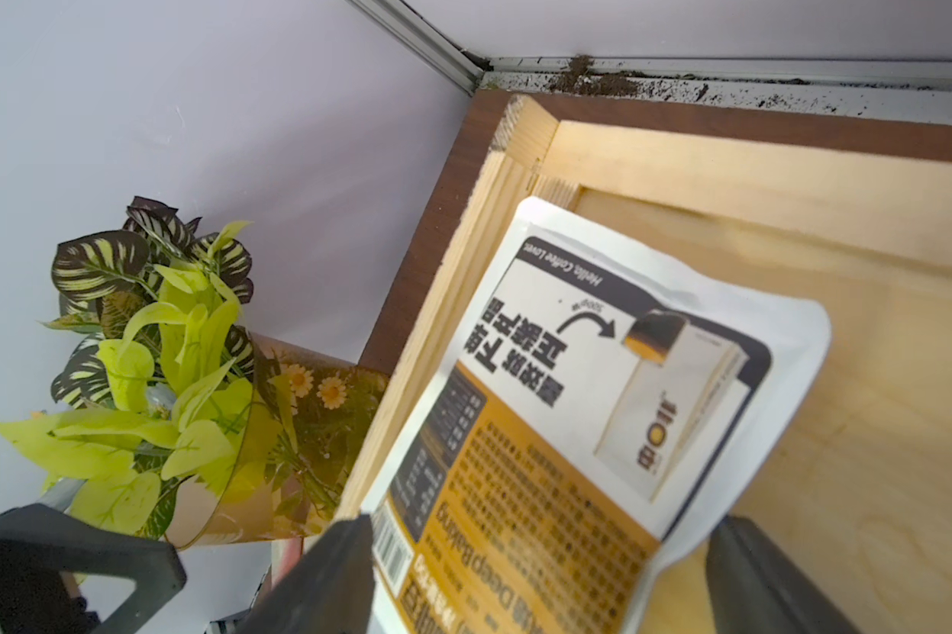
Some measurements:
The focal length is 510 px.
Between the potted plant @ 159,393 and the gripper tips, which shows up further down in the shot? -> The gripper tips.
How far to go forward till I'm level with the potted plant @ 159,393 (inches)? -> 8.5 inches.
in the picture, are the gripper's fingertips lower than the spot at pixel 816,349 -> Yes.
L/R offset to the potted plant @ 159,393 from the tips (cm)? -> Left: 25.1 centimetres.
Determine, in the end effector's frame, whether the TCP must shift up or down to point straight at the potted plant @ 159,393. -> Down.
